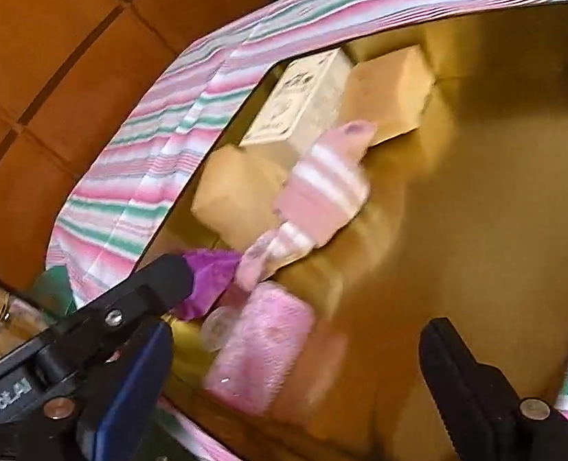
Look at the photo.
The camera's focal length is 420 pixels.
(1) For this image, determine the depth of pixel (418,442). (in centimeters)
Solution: about 16.2 cm
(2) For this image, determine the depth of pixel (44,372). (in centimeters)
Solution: about 9.3 cm
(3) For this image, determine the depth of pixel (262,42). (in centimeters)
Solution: about 54.5 cm
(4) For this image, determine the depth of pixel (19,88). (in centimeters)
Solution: about 68.9 cm
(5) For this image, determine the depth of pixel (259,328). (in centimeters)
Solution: about 20.5 cm
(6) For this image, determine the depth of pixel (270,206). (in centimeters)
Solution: about 27.9 cm
